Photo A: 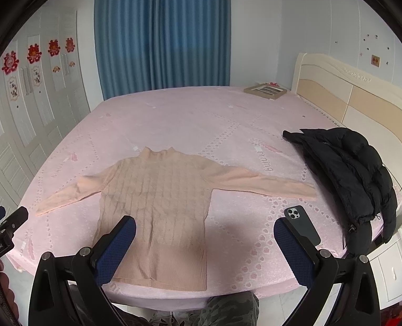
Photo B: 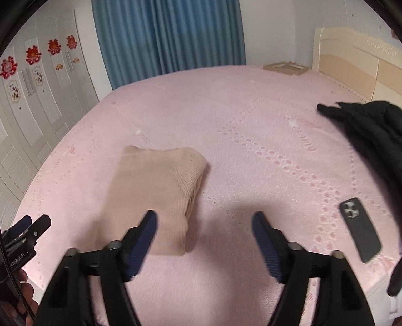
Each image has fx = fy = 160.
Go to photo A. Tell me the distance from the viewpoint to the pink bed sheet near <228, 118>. Somewhere near 92.7 centimeters.
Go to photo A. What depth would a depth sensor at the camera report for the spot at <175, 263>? Maybe 31.7 centimeters.
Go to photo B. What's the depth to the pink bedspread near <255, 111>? I'd say 56.5 centimeters.
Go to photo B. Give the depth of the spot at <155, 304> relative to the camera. The depth is 16.5 centimeters.
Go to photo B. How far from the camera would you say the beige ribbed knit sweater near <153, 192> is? I'd say 27.5 centimeters.
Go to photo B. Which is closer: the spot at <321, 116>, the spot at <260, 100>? The spot at <321, 116> is nearer the lens.
